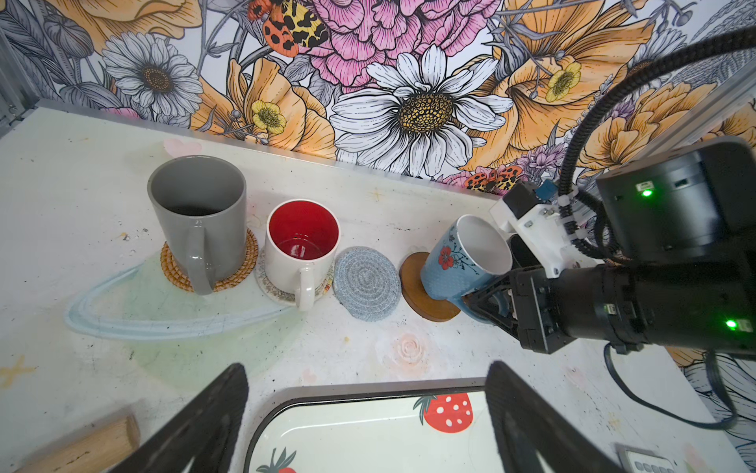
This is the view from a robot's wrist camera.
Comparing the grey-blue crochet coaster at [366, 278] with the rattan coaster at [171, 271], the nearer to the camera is the rattan coaster.
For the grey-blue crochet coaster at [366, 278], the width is 10.0 centimeters.
